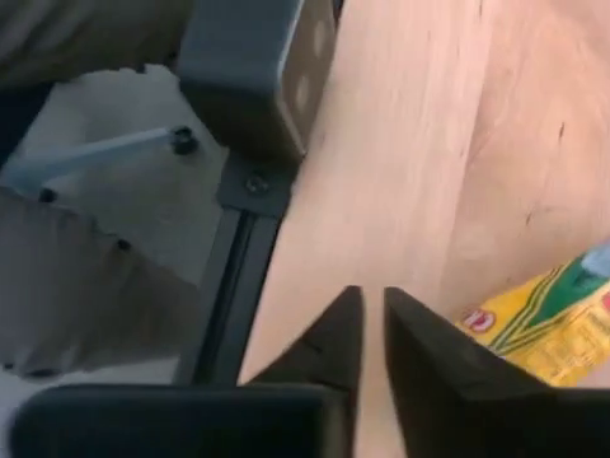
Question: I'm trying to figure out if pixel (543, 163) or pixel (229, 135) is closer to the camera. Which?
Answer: pixel (229, 135)

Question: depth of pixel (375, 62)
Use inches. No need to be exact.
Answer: 6 inches

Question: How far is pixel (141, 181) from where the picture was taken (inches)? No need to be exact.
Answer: 40 inches

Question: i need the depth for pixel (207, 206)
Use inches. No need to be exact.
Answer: 39 inches

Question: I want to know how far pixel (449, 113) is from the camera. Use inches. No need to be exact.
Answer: 6 inches

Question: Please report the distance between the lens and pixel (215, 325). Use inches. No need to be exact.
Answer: 5 inches

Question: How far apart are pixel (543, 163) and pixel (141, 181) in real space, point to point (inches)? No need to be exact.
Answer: 39 inches

